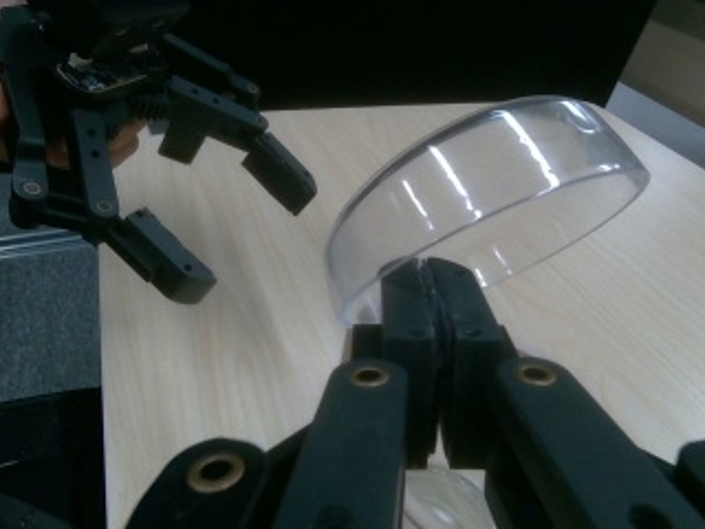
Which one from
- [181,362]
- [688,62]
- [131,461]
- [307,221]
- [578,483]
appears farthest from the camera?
[688,62]

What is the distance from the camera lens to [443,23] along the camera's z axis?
86.6 cm

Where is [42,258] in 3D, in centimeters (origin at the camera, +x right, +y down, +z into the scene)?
(-75.7, -1.4, 121.0)

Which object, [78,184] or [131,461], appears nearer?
[78,184]

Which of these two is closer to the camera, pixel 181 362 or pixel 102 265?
pixel 181 362

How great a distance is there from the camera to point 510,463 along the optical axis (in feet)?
0.217

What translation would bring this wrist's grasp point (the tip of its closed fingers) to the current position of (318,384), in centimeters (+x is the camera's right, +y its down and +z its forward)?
(-3.3, 5.7, 14.2)

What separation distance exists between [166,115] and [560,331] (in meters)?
0.258

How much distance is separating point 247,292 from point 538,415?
255 millimetres

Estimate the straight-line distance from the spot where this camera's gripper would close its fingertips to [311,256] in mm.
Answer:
222

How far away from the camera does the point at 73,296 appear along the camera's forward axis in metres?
1.130

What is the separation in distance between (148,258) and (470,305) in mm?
145

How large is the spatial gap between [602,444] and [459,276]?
0.157 ft

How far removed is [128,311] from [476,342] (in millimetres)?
251

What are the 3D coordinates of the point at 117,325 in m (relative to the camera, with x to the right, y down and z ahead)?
(-0.129, 0.033, 0.270)

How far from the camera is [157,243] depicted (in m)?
0.188

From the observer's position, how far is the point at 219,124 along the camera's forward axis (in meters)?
0.244

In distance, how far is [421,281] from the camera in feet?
0.318

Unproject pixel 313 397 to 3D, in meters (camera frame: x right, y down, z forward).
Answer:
(-0.019, 0.068, 0.247)

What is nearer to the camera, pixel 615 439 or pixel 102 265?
pixel 615 439

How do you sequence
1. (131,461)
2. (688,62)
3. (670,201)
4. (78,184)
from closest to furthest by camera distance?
(78,184) → (131,461) → (670,201) → (688,62)

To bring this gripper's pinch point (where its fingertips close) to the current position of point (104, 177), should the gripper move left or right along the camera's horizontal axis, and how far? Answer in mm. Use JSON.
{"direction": "left", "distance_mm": 112}

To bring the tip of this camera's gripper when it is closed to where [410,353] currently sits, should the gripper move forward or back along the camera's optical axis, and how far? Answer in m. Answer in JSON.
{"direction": "back", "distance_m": 0.035}

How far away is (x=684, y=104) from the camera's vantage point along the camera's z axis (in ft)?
4.922

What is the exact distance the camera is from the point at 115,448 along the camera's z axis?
21.8 centimetres

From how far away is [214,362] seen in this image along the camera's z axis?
258 mm

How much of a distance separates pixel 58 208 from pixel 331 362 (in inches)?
5.82
